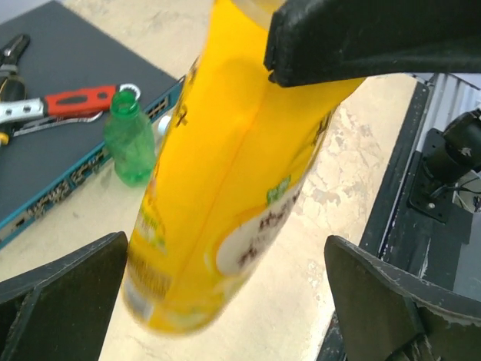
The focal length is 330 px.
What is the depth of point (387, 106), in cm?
66.7
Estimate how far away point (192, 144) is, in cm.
9.1
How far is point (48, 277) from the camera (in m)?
0.090
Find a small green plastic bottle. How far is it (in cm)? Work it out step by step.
Pixel: (130, 140)
Edge pixels: (105, 144), (152, 132)
Size in pixels = √((152 − 105)² + (144 − 132)²) = 49 px
True size ≈ 5.8 cm
Distance from the camera = focal length × true size / size in pixels = 330 × 5.8 / 49 = 39.1 cm
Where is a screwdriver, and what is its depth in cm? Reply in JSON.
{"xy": [12, 88], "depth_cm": 44.7}
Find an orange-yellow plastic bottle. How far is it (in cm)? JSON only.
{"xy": [247, 128], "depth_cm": 8.4}
